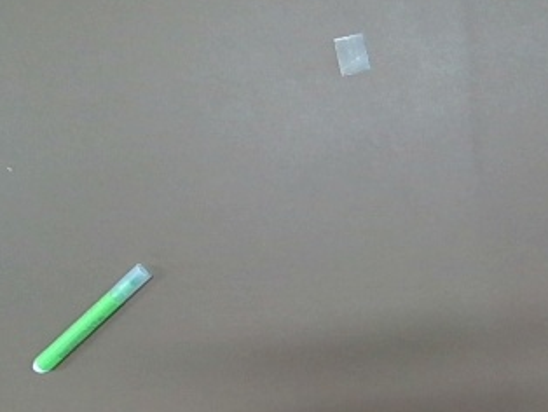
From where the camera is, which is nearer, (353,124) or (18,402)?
(353,124)

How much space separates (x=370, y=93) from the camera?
1.828ft

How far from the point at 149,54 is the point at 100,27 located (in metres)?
0.045

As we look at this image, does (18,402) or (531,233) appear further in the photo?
(18,402)

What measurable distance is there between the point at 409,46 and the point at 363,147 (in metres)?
0.088

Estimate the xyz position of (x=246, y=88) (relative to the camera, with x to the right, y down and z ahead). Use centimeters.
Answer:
(-2.0, -9.5, 57.6)

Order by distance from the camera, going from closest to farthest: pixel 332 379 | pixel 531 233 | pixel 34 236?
pixel 531 233 → pixel 332 379 → pixel 34 236

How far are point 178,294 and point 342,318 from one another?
142 millimetres

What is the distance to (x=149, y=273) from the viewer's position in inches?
23.56

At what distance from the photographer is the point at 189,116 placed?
1.924 feet

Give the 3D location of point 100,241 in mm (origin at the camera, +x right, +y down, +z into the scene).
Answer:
(-145, 32, 606)

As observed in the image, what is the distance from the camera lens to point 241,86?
57.7cm

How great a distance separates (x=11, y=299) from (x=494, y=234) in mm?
420

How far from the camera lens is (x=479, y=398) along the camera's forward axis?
0.549m

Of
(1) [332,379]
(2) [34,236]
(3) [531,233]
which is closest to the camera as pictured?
(3) [531,233]

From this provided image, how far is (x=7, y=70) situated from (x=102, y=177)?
0.115 m

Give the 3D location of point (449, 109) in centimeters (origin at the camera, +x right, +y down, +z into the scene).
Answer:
(14.3, -7.9, 54.5)

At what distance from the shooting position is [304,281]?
1.883 feet

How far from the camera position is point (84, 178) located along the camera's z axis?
0.606 m

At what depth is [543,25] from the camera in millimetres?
529

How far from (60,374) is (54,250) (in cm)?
11.0

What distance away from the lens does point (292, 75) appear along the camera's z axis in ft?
1.866

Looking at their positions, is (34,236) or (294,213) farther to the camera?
(34,236)
